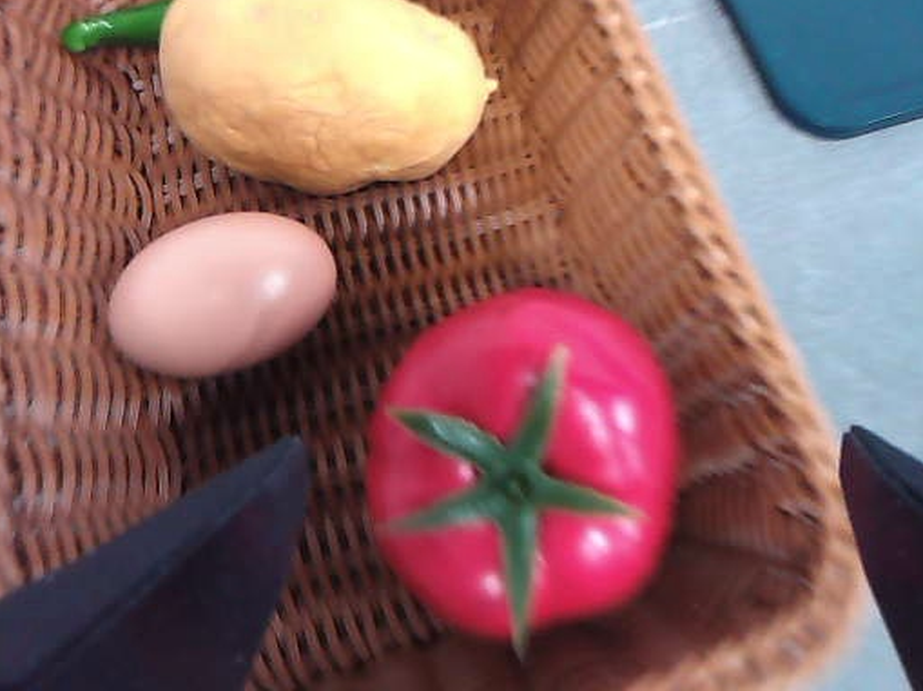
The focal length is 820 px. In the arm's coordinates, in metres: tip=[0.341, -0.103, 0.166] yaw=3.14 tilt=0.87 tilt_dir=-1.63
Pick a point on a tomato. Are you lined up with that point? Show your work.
Tomato: pixel (523, 461)
Going straight down, the gripper lands at: (564, 537)
Gap right in the picture ≈ -0.010 m
Gap up in the picture ≈ 0.015 m
Picture right, in the arm's axes = (cos(yaw), sin(yaw)) = (cos(3.14), sin(3.14)) = (-1.000, 0.002)
Picture up, in the arm's axes = (-sin(yaw), cos(yaw)) = (-0.002, -1.000)
Move = gap right * picture right + gap up * picture up = -0.010 * (-1.000, 0.002) + 0.015 * (-0.002, -1.000) = (0.010, -0.015) m
Target = tip + move = (0.341, -0.103) + (0.010, -0.015) = (0.351, -0.118) m
Distance to move = sqrt(0.010^2 + (-0.015)^2) = 0.018 m
Lined up (within 0.02 m)? 0.018 < 0.02, so yes
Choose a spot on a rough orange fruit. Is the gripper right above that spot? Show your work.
Rough orange fruit: pixel (323, 78)
Going straight down, the gripper lands at: (564, 537)
Gap right in the picture ≈ -0.067 m
Gap up in the picture ≈ 0.123 m
Picture right, in the arm's axes = (cos(yaw), sin(yaw)) = (cos(3.14), sin(3.14)) = (-1.000, 0.002)
Picture up, in the arm's axes = (-sin(yaw), cos(yaw)) = (-0.002, -1.000)
Move = gap right * picture right + gap up * picture up = -0.067 * (-1.000, 0.002) + 0.123 * (-0.002, -1.000) = (0.067, -0.123) m
Target = tip + move = (0.341, -0.103) + (0.067, -0.123) = (0.408, -0.226) m
Distance to move = sqrt(0.067^2 + (-0.123)^2) = 0.140 m
Lined up (within 0.02 m)? 0.140 >= 0.02, so no
